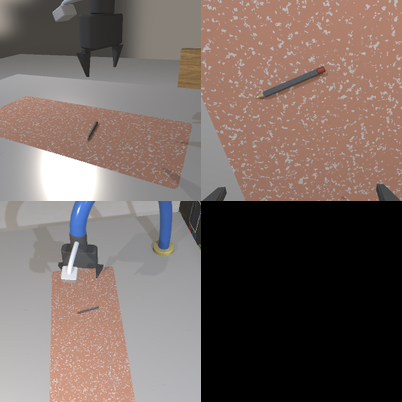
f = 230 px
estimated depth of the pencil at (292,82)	27.0 centimetres
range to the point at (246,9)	25.0 centimetres
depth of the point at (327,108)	28.9 centimetres
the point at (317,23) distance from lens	25.0 centimetres
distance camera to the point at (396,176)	32.5 centimetres
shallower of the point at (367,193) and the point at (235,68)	the point at (235,68)
